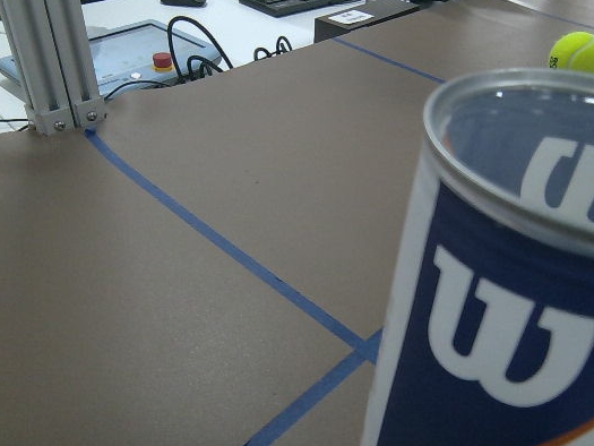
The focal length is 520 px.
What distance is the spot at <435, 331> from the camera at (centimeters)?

11.8 centimeters.

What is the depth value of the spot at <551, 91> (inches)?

5.4 inches.

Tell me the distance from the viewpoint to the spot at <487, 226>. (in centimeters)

9.5 centimeters.

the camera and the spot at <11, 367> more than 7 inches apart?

Yes.

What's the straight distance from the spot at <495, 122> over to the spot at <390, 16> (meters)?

0.939 meters.

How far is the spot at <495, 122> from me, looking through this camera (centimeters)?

13.9 centimeters.

